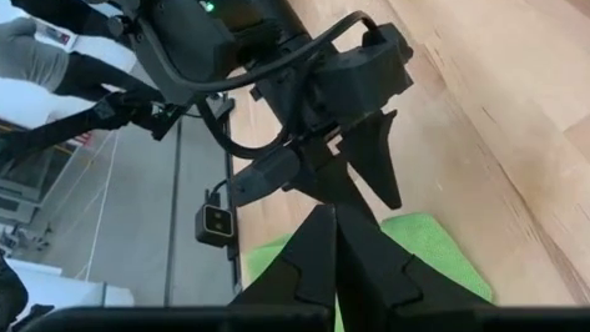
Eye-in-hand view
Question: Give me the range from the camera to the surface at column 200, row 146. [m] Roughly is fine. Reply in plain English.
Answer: Roughly 3.0 m from the viewpoint.

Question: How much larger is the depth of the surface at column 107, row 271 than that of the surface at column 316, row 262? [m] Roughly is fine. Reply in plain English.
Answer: The surface at column 107, row 271 sits 3.4 m further back.

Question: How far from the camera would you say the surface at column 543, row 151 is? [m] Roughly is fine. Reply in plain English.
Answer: The camera is 0.3 m from the surface at column 543, row 151.

